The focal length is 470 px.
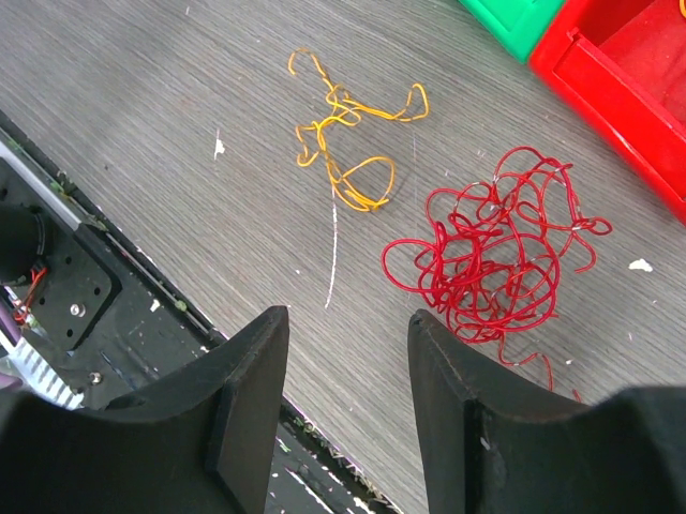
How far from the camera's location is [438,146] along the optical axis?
11.22 inches

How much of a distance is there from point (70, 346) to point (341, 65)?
0.289 metres

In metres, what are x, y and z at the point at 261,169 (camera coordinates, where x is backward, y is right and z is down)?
(-0.327, -0.057, -0.061)

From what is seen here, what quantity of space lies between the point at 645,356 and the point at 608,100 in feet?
0.429

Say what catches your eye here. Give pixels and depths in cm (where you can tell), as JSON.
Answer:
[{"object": "table", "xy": [174, 161], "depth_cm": 35.5}, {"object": "red bin", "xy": [635, 118], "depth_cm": 21.2}, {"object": "red cables", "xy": [490, 252]}]

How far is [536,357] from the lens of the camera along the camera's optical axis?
251mm

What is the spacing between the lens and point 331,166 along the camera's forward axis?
30.8cm

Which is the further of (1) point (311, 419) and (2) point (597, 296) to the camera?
(1) point (311, 419)

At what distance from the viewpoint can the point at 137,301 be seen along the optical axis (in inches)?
13.73

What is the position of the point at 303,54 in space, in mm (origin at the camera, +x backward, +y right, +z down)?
(-327, -27, -142)

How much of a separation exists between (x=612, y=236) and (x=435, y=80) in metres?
0.140

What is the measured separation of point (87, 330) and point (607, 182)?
0.367m

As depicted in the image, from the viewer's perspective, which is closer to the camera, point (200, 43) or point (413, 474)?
point (413, 474)

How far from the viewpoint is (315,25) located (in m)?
0.326

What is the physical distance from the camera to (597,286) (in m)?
0.245

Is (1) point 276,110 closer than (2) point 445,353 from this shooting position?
No

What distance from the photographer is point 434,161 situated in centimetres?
28.5

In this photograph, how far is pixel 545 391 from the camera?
0.080m
